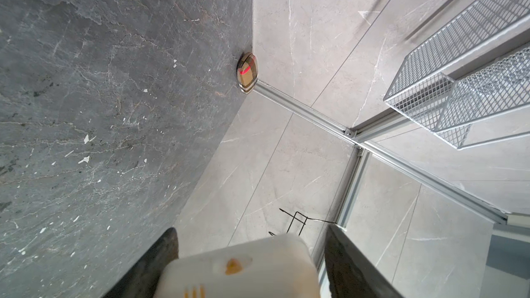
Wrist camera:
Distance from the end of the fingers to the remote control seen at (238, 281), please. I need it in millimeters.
About 31 millimeters
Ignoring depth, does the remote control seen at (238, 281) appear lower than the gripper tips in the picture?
Yes
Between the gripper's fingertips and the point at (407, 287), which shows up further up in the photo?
The gripper's fingertips
